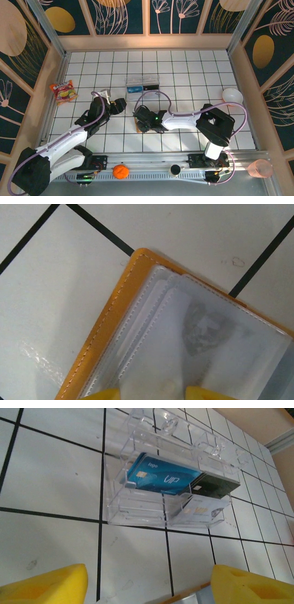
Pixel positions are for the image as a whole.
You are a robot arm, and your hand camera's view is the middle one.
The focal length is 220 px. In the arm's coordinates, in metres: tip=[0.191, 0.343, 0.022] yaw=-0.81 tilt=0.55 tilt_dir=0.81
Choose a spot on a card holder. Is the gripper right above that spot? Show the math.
Card holder: pixel (109, 322)
Spot straight below the gripper: (151, 397)
Error right in the image ≈ -0.020 m
Error up in the image ≈ 0.034 m
Image right, in the arm's axes = (cos(yaw), sin(yaw)) = (cos(-0.81), sin(-0.81)) = (0.689, -0.724)
Image up, in the arm's axes = (-sin(yaw), cos(yaw)) = (0.724, 0.689)
Move = error right × image right + error up × image up = -0.020 × (0.689, -0.724) + 0.034 × (0.724, 0.689) = (0.011, 0.038) m
Goal = tip + move = (0.191, 0.343) + (0.011, 0.038) = (0.202, 0.381) m
Length of the move = √(0.011² + 0.038²) = 0.040 m
Lined up (within 0.02 m)? 0.040 ≥ 0.02, so no
